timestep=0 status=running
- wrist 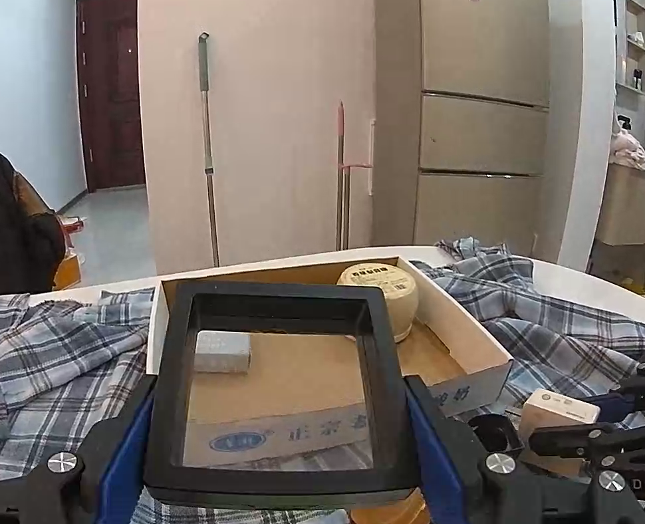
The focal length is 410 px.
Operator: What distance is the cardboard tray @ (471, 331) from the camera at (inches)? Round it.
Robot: 12 inches.
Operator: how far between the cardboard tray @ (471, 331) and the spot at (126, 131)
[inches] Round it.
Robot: Straight line: 170 inches.
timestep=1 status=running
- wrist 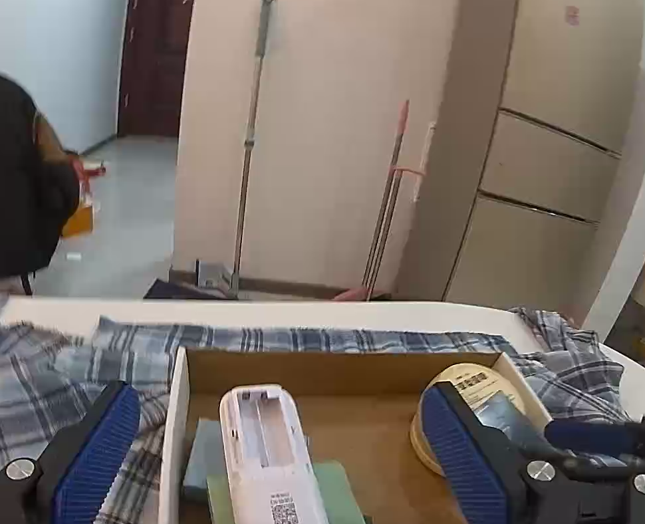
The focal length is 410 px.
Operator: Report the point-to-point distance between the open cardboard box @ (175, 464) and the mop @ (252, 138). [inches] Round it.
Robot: Best guess: 54 inches.
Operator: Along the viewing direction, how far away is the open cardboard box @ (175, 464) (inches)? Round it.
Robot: The camera is 7 inches from the open cardboard box @ (175, 464).
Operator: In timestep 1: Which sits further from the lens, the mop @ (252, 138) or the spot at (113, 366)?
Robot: The mop @ (252, 138) is the farther one.
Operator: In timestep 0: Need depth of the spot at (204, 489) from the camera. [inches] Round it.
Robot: Around 3 inches.
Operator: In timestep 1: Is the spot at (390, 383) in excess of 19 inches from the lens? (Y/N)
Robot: N
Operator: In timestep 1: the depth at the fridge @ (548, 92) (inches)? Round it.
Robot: 38 inches from the camera.
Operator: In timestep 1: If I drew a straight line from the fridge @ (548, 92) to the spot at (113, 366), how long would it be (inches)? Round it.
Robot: Looks like 48 inches.
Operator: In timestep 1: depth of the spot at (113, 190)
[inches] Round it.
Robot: Somewhere near 99 inches.
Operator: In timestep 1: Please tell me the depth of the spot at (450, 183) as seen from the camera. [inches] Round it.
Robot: It's about 52 inches away.
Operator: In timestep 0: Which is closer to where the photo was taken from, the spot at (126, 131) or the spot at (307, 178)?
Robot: The spot at (307, 178) is closer.
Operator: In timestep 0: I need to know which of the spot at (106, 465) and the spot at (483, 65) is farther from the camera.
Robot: I think the spot at (483, 65).
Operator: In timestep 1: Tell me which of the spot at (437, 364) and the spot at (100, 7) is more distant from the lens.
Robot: It's the spot at (100, 7).
